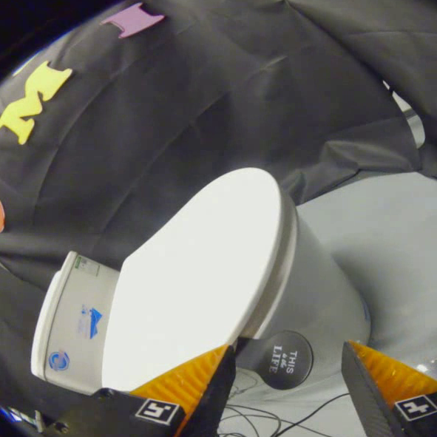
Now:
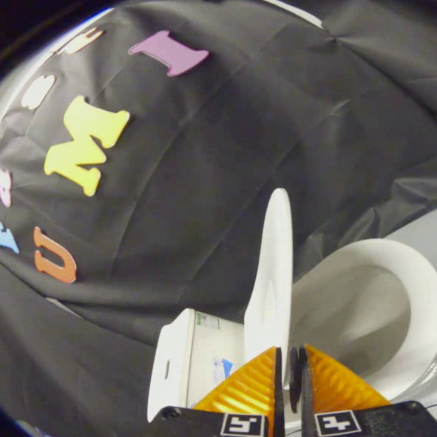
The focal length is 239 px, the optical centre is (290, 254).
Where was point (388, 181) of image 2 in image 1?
[319, 142]
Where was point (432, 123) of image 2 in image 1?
[376, 86]
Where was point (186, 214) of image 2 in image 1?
[103, 163]
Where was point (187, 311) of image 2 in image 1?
[70, 255]
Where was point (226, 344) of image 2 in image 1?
[100, 293]
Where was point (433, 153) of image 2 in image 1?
[372, 117]
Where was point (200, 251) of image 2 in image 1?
[113, 202]
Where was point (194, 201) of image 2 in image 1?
[112, 149]
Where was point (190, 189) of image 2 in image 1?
[110, 137]
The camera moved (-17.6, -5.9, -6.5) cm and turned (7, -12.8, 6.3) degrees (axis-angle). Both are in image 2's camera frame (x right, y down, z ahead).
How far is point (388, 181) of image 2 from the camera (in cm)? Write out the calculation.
Same point in image 1: (319, 142)
Lens distortion: too large to triangulate
Depth ≈ 92.8 cm
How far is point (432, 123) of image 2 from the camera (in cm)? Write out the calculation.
Same point in image 1: (376, 86)
Lens distortion: too large to triangulate
Depth ≈ 60.3 cm
